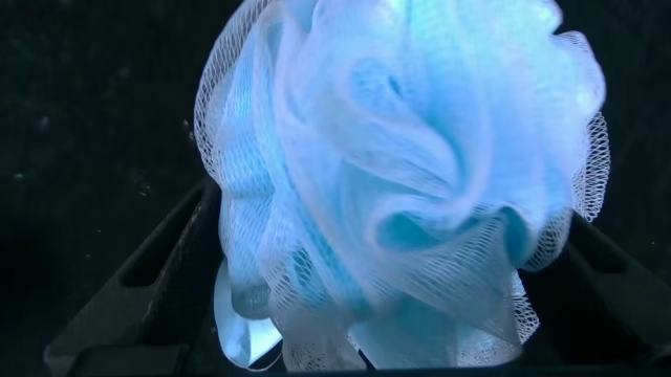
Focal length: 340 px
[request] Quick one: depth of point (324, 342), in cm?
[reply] 8.2 cm
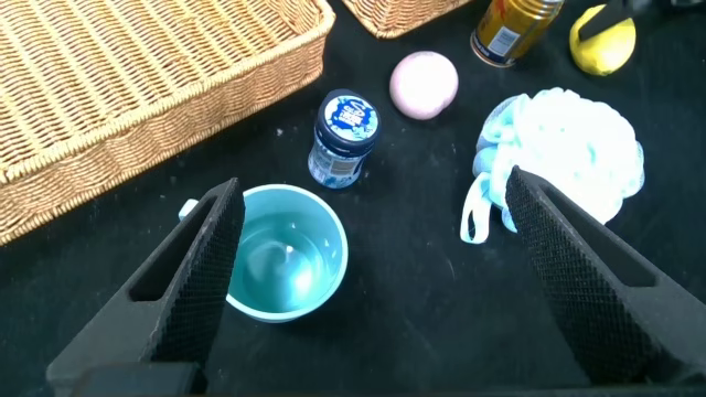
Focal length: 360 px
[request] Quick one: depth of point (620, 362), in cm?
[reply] 7.2 cm
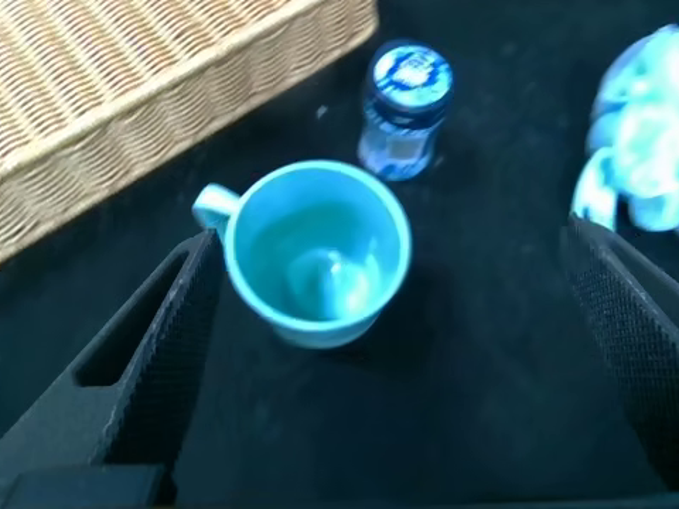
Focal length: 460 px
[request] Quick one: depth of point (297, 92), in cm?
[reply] 33.7 cm
